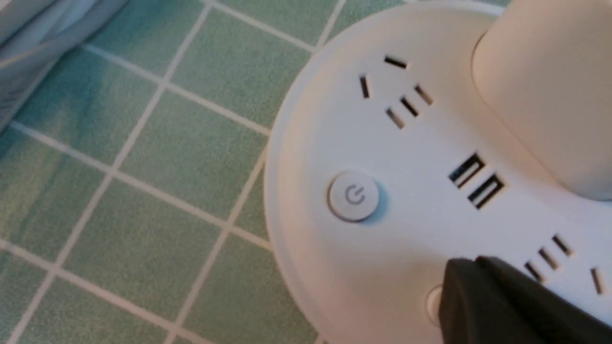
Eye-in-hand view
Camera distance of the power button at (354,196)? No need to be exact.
13 centimetres.
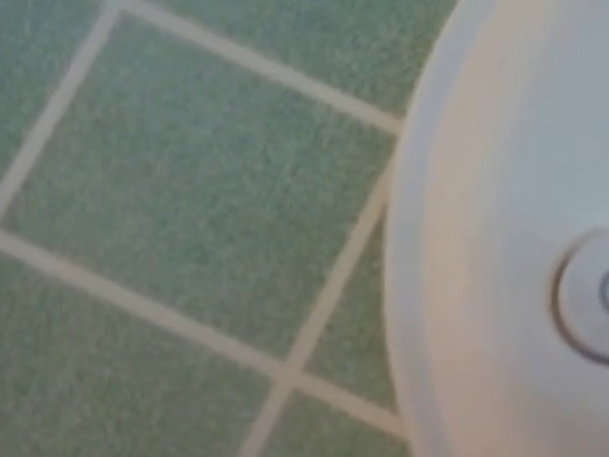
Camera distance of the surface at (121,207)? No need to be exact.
17 centimetres.
